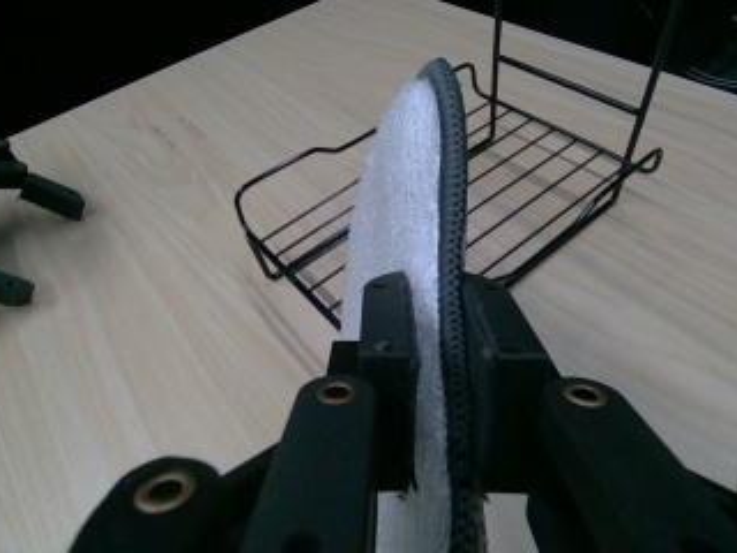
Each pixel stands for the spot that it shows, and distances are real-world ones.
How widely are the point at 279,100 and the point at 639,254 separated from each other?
1.085ft

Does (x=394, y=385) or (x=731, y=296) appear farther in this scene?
(x=731, y=296)

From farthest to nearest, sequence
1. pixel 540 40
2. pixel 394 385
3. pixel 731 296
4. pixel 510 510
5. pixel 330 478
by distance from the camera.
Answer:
pixel 540 40 → pixel 731 296 → pixel 510 510 → pixel 394 385 → pixel 330 478

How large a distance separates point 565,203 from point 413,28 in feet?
0.98

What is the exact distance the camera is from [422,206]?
11.8cm

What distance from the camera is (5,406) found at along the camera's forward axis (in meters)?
0.29

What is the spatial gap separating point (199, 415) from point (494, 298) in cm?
21.3

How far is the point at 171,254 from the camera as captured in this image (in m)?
0.35

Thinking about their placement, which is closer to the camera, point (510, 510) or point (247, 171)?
point (510, 510)

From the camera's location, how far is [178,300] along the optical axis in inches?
12.45

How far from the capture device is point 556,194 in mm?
322

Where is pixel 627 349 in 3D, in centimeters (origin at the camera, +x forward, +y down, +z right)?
(24.5, 3.6, 12.9)

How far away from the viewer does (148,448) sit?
0.833ft

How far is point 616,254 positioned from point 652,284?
27 millimetres

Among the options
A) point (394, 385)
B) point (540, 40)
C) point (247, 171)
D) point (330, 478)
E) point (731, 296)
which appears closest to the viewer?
point (330, 478)

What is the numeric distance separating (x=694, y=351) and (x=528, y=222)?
0.383ft

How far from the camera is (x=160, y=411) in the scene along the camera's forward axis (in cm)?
26.7

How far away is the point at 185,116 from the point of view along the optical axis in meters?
0.47

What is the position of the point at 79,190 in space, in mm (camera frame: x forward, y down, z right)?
(417, -71, -238)

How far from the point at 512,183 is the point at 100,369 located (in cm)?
28.1

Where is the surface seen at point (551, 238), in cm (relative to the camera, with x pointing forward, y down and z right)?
(29.9, -2.3, 11.0)

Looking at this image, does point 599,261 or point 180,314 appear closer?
point 599,261

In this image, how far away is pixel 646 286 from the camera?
0.27 meters
